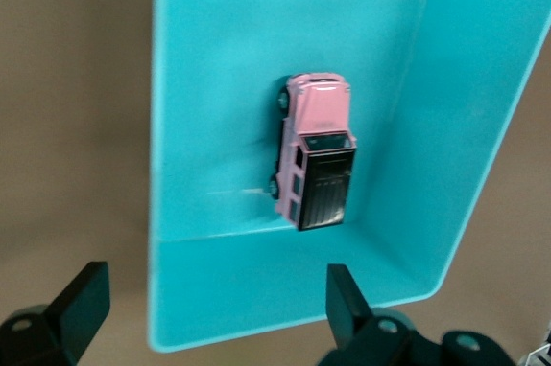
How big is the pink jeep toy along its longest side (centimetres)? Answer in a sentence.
The maximum extent of the pink jeep toy is roughly 12.3 cm.
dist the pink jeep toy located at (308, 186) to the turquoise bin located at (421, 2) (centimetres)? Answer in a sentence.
The distance from the pink jeep toy located at (308, 186) to the turquoise bin located at (421, 2) is 17.8 cm.
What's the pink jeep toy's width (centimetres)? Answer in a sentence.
The real-world width of the pink jeep toy is close to 5.7 cm.
